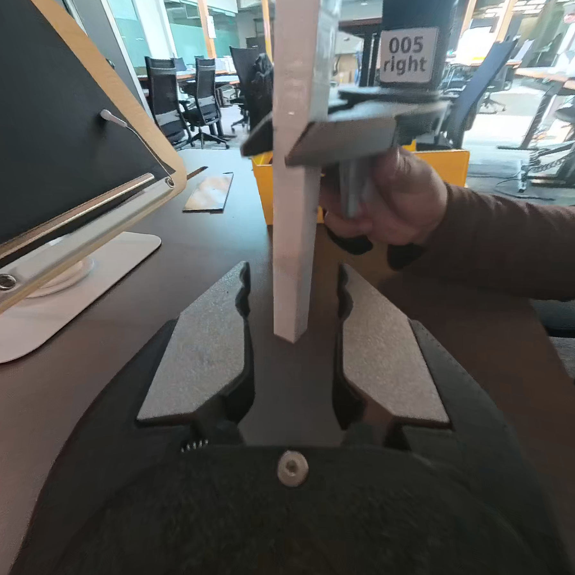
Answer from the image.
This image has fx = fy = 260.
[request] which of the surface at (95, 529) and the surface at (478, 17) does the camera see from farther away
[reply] the surface at (478, 17)
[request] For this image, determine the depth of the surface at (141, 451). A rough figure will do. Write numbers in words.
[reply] six centimetres
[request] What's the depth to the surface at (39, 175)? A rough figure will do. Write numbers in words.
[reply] twenty-three centimetres
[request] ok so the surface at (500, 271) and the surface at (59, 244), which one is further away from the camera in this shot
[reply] the surface at (500, 271)
